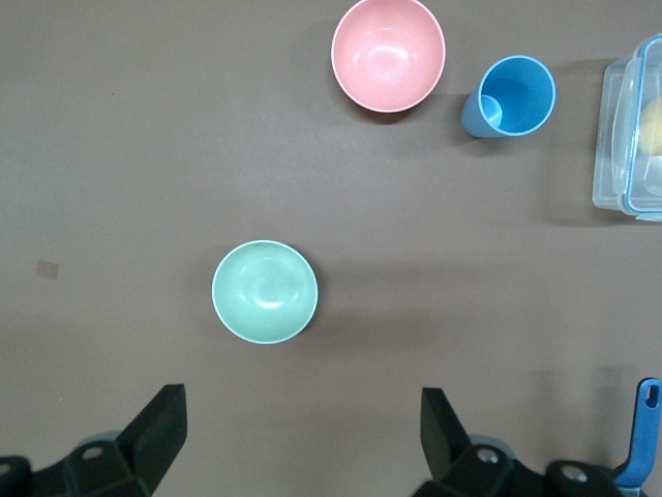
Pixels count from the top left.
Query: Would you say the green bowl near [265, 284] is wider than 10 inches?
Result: No.
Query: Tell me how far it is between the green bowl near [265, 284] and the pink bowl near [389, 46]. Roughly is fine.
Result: About 14 inches.
